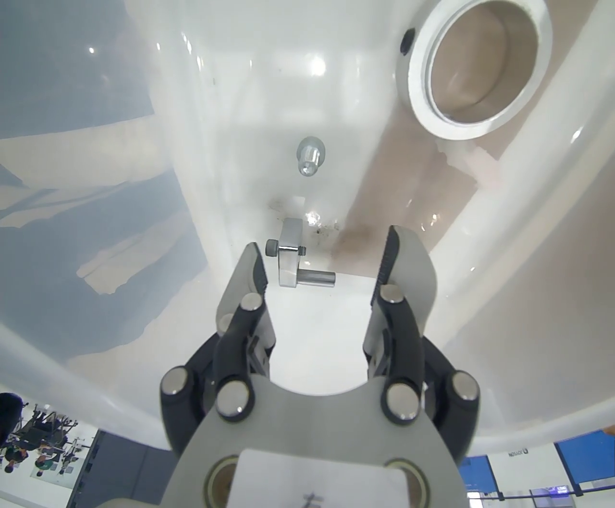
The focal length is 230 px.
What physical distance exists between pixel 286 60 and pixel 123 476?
474.3 centimetres

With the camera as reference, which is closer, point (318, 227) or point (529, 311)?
point (318, 227)

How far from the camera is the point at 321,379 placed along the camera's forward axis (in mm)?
323

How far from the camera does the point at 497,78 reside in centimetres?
8.7

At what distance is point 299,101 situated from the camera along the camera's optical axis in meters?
0.09

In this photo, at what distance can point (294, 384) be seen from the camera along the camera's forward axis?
0.34 meters

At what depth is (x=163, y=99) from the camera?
0.09 m

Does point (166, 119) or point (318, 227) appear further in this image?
point (318, 227)

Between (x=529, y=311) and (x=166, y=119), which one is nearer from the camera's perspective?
(x=166, y=119)

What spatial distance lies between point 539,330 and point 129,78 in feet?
0.85

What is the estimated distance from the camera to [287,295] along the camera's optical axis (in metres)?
0.18

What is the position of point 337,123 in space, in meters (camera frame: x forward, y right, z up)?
(0.097, 0.009, 0.050)

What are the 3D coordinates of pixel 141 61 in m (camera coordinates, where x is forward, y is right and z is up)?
(0.078, -0.065, 0.067)

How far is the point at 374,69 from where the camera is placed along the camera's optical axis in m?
0.08

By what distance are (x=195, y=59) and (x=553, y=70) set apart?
14.2 centimetres

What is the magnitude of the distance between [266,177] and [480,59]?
98 millimetres

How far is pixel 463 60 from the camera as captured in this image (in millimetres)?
84
